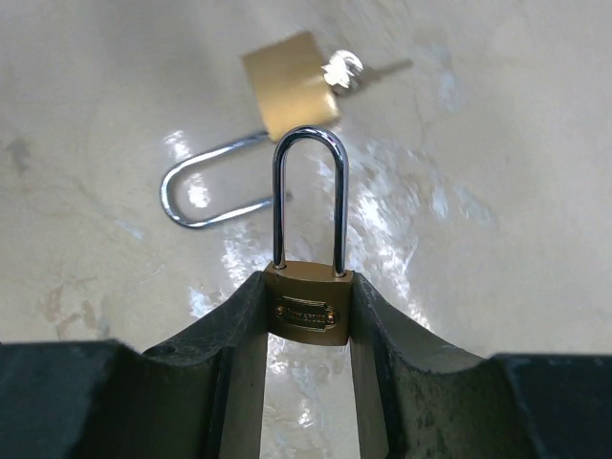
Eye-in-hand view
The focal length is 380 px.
Give me the range from the camera to the larger brass padlock at (289, 80).
1. 9 inches
2. 4 inches
Answer:
1
The small brass padlock at (306, 316) and the key at (356, 70): which is further from the camera?
1. the small brass padlock
2. the key
Answer:
2
Distance from camera to the surface at (512, 283): does it exceed 20 inches?
1. Yes
2. No
Answer:
2
Tell me how far into the scene the table at (497, 191) sits, measured from the camera.
1. 5 inches
2. 9 inches
Answer:
2
Give me the depth of the surface at (540, 89).
1. 9 inches
2. 5 inches
Answer:
1
What's the camera's distance to the surface at (349, 401)?
1. 5 inches
2. 18 inches
3. 10 inches
Answer:
3
